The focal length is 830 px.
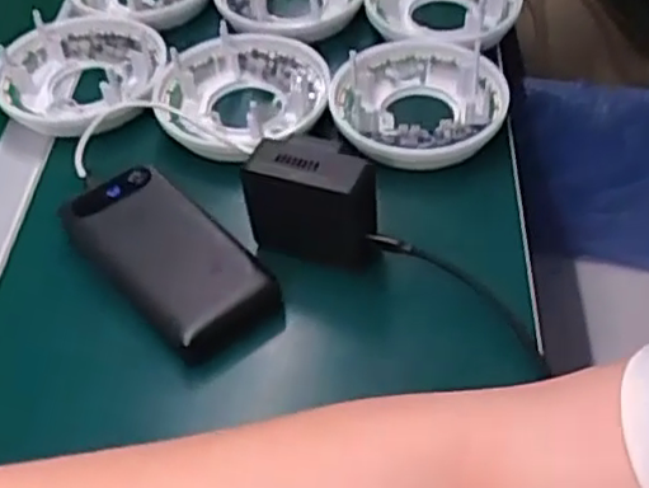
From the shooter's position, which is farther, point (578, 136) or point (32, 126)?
point (578, 136)

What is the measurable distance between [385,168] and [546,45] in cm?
35.1

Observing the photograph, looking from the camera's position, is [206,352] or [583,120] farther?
[583,120]

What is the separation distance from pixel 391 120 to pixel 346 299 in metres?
0.14

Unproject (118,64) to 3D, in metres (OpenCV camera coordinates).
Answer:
(-0.165, -0.145, 0.686)

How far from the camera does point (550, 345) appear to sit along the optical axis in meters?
1.28

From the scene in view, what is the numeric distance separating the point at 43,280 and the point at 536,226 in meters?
0.58

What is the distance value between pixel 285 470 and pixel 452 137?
0.993 feet

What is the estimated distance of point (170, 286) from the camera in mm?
502

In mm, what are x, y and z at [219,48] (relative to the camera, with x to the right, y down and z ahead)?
(-82, -154, 665)

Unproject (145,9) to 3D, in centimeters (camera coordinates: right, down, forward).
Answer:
(-14.7, -19.3, 70.2)

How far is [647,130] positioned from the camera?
0.85 meters

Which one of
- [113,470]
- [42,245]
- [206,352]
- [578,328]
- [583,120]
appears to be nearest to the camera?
[113,470]

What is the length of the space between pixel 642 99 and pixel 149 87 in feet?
1.60

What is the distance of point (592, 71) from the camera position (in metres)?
0.89

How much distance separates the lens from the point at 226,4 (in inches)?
28.21

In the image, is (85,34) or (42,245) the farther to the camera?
(85,34)

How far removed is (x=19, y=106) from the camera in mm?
664

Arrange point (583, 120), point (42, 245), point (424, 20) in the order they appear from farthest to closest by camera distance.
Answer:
1. point (583, 120)
2. point (424, 20)
3. point (42, 245)

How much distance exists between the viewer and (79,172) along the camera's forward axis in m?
0.60

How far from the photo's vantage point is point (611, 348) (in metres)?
1.27

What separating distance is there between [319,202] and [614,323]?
0.89 metres

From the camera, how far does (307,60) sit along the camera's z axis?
25.57 inches
